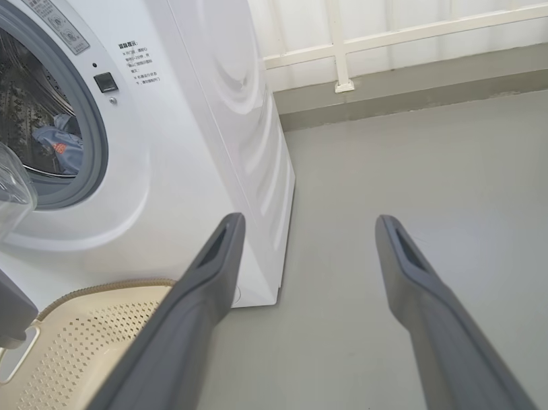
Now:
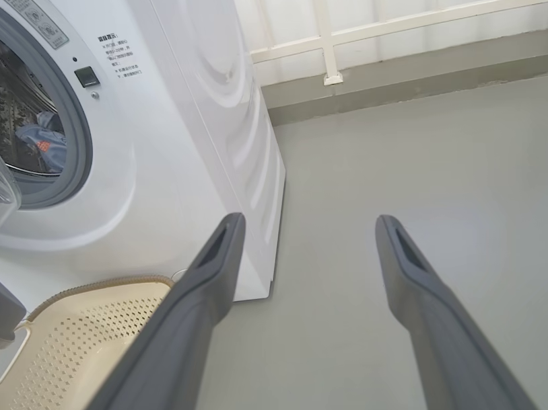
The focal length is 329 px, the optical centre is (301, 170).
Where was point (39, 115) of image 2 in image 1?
[56, 117]
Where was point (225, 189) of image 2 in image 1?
[237, 195]
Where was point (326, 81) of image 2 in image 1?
[337, 89]
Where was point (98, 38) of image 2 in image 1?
[119, 45]
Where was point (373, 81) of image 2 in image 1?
[385, 90]
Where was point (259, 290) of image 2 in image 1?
[267, 296]
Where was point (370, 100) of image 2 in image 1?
[381, 108]
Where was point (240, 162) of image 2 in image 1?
[251, 169]
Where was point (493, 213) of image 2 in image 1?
[504, 226]
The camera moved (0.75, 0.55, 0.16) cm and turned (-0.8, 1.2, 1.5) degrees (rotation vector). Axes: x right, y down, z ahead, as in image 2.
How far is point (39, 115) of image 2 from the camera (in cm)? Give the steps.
Same point in image 1: (56, 117)
Lens distortion: too large to triangulate
Estimated depth ≈ 52.6 cm
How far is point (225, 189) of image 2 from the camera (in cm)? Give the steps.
Same point in image 1: (237, 195)
Lens distortion: small
Corrected for the turn = (237, 195) rotated by (0.8, -1.2, -1.5) degrees = (231, 192)
Disparity in x = 231 − 225 = 6 px, too small to triangulate
Estimated depth ≈ 47.8 cm
